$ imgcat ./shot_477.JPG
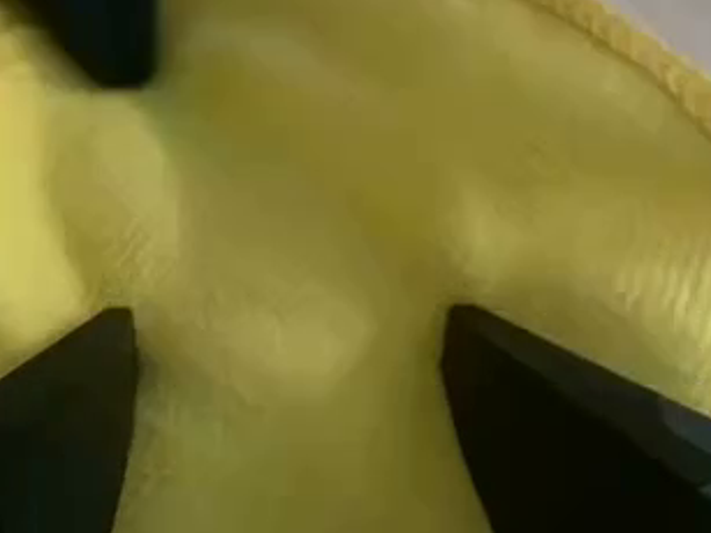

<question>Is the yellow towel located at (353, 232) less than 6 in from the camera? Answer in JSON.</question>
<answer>{"value": true}</answer>
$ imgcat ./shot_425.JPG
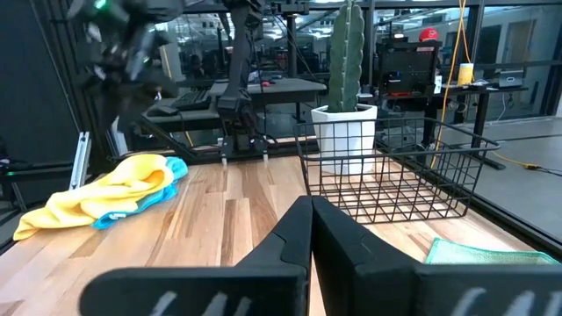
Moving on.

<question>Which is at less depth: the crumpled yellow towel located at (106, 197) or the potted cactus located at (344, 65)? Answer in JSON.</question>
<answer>{"value": "crumpled yellow towel"}</answer>
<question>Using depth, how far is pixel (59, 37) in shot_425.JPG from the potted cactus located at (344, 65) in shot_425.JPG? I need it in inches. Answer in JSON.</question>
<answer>{"value_in": 24.9}</answer>
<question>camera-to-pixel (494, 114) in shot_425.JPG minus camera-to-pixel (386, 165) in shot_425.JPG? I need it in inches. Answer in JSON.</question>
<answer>{"value_in": 137.6}</answer>
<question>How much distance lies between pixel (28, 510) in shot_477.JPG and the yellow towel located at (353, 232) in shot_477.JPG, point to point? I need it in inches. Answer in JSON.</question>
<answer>{"value_in": 2.6}</answer>
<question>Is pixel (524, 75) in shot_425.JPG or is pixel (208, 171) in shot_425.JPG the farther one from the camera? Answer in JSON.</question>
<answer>{"value": "pixel (524, 75) in shot_425.JPG"}</answer>
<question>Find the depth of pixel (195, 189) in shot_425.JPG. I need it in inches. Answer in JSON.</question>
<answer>{"value_in": 24.1}</answer>
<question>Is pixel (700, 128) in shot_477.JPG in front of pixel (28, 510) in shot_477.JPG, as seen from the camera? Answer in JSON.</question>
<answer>{"value": false}</answer>
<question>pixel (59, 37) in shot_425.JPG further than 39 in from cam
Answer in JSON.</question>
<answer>{"value": false}</answer>
